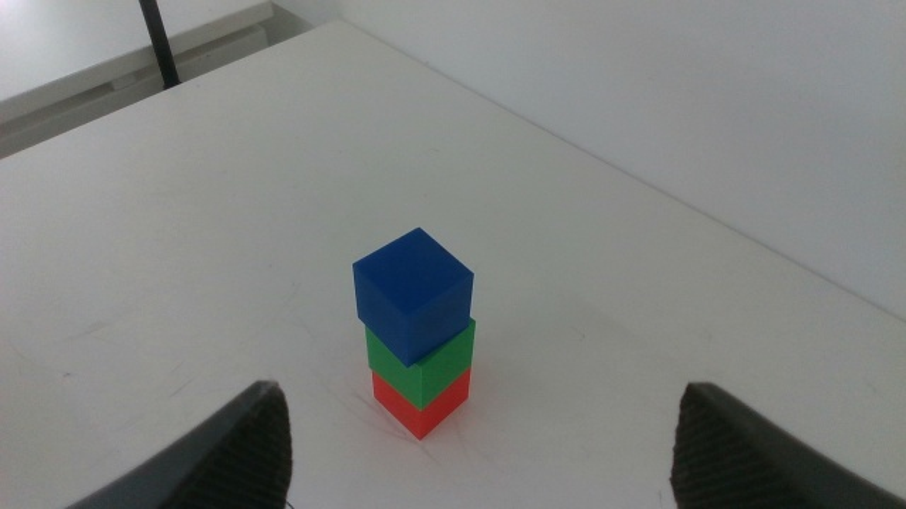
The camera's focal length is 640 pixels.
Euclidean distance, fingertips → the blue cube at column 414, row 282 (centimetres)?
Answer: 25.5 cm from the fingertips.
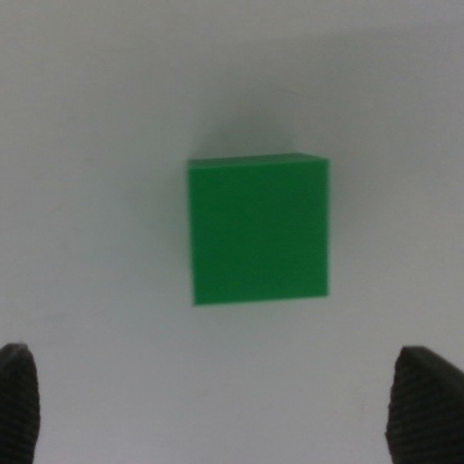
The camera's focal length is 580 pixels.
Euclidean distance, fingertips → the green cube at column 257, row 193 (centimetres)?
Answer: 9.3 cm from the fingertips.
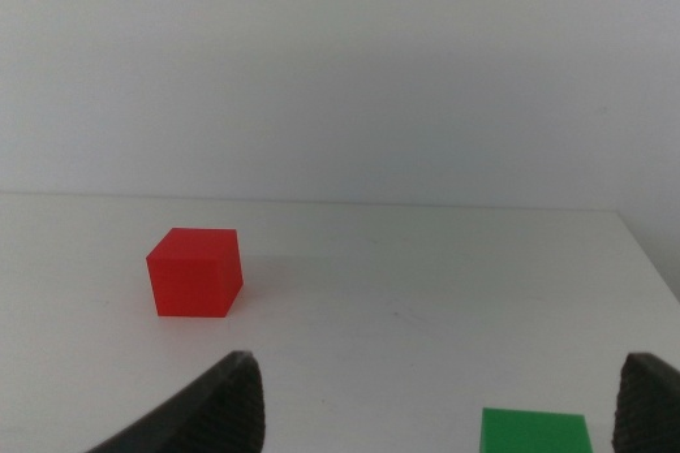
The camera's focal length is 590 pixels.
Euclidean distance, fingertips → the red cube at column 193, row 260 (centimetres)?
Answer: 35.8 cm from the fingertips.
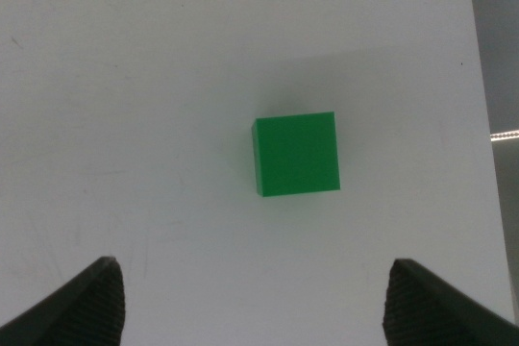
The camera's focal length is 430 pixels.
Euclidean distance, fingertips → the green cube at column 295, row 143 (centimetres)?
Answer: 16.0 cm from the fingertips.
